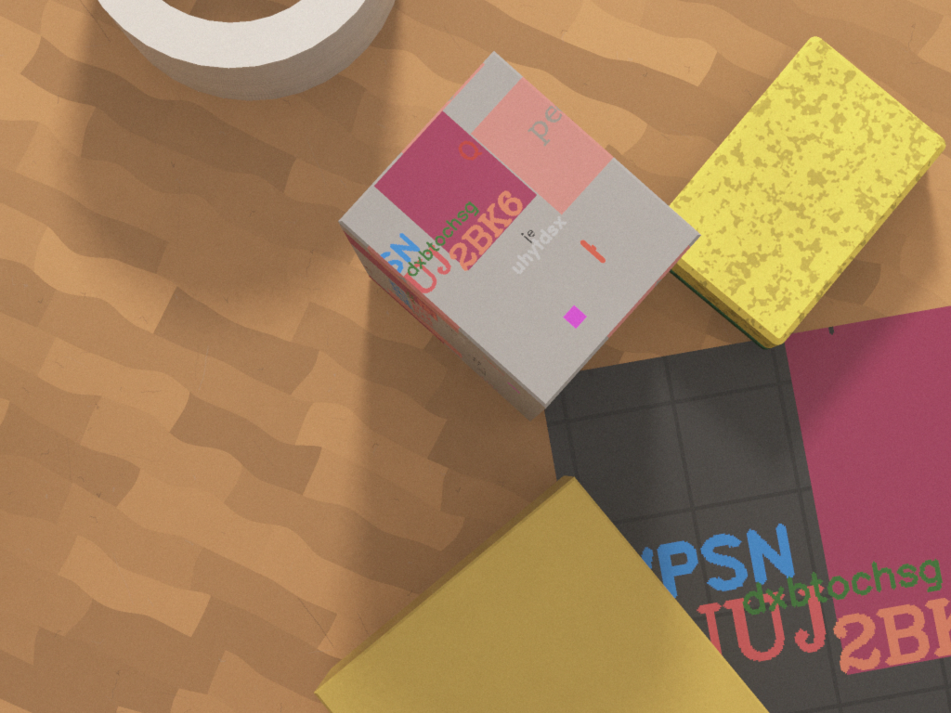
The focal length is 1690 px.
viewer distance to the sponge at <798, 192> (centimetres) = 55.3
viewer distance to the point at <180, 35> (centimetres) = 53.5
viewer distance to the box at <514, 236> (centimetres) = 44.6
